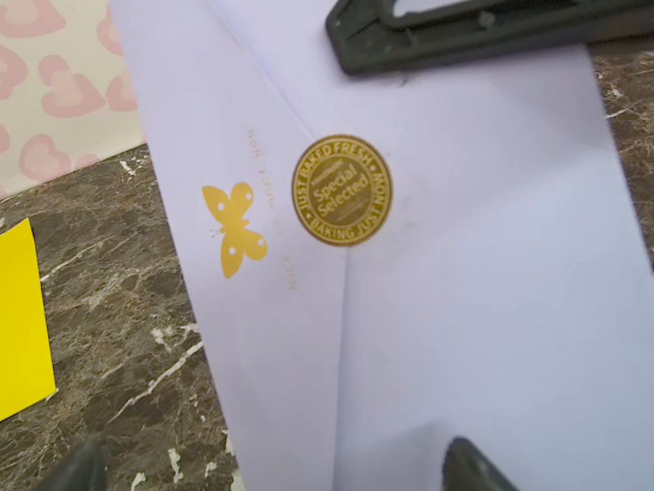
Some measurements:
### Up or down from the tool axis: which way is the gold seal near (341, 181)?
Up.

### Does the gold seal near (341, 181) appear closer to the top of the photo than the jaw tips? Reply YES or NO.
YES.

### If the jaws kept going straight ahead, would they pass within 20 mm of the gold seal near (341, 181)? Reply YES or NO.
NO.

